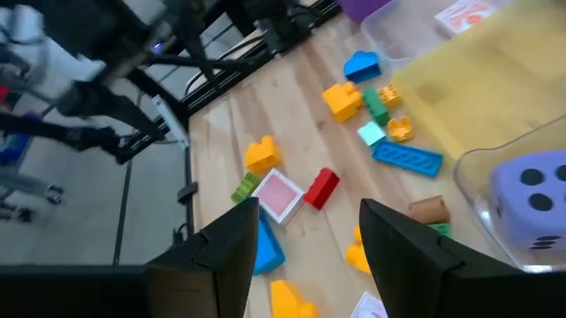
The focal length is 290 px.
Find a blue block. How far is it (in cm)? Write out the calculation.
Location: (419, 160)
Edge pixels: (375, 147), (440, 167)
Span in the image = √((440 - 375)² + (167 - 147)²) = 68 px
Real span ≈ 9.9 cm
Distance = focal length × real span / span in the image = 290 × 9.9 / 68 = 42.2 cm
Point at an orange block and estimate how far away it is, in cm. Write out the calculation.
Location: (342, 95)
Edge pixels: (330, 108), (357, 91)
Span in the image = √((357 - 330)² + (108 - 91)²) = 32 px
Real span ≈ 5.6 cm
Distance = focal length × real span / span in the image = 290 × 5.6 / 32 = 50.8 cm
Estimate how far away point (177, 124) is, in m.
0.756
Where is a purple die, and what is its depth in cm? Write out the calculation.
Location: (527, 181)
Edge pixels: (527, 155), (527, 248)
Span in the image = 248 - 155 = 93 px
Real span ≈ 9.3 cm
Distance = focal length × real span / span in the image = 290 × 9.3 / 93 = 29.0 cm
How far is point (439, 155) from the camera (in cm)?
39.9
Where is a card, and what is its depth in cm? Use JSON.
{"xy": [372, 306], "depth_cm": 34.8}
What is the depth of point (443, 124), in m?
0.429
